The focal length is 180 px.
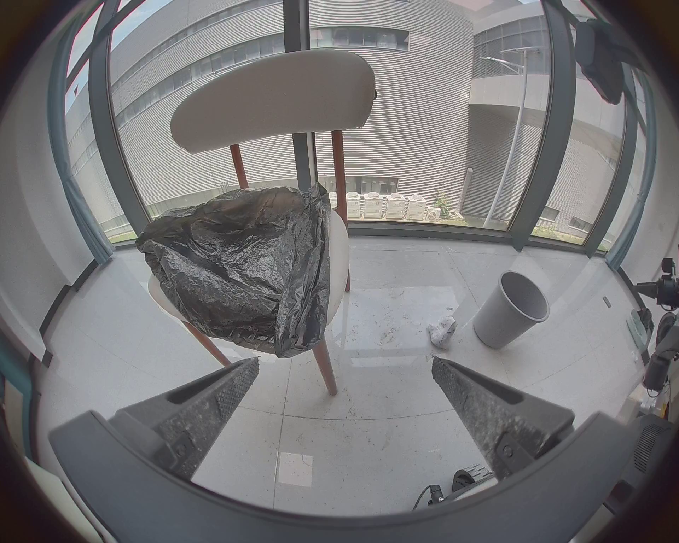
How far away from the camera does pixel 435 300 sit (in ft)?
2.449

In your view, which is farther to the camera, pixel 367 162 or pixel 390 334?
pixel 367 162

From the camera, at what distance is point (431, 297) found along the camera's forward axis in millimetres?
758

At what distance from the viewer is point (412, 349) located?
1.966 feet

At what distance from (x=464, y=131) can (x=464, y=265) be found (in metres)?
0.719

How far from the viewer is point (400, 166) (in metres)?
0.848

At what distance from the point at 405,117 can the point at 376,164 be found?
283mm

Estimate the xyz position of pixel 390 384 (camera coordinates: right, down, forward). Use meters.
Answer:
(0.165, 0.356, 0.519)

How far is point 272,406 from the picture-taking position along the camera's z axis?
1.552 ft

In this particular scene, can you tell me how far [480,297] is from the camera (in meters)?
0.739

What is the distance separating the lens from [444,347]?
58.3 cm

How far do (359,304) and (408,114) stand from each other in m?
0.914

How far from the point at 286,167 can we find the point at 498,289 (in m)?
1.090

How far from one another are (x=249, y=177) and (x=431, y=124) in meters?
1.001

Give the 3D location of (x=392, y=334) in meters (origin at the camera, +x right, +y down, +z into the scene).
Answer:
(0.199, 0.231, 0.646)

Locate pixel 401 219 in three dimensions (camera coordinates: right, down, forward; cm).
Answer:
(37.7, -32.0, 105.0)

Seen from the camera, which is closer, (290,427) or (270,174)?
(290,427)

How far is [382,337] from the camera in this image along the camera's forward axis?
2.097ft

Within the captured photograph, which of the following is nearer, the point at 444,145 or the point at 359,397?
the point at 359,397

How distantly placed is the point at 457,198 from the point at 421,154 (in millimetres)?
351

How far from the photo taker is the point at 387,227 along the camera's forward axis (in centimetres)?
104.7

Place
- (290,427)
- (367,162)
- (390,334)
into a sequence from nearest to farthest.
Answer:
1. (290,427)
2. (390,334)
3. (367,162)

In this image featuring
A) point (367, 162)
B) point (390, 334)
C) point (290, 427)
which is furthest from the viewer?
point (367, 162)
